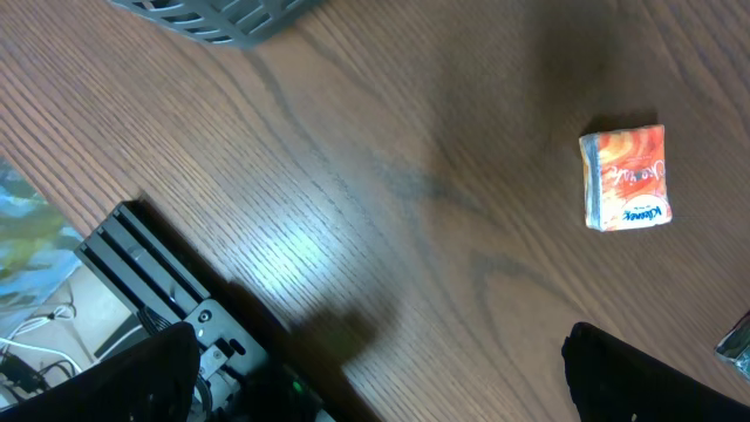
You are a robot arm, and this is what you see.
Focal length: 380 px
**remaining gripper advance to the orange tissue pack? Round it.**
approximately 19 cm

**How far should the hand move laterally to line up with the orange tissue pack? Round it.**
right: 18 cm

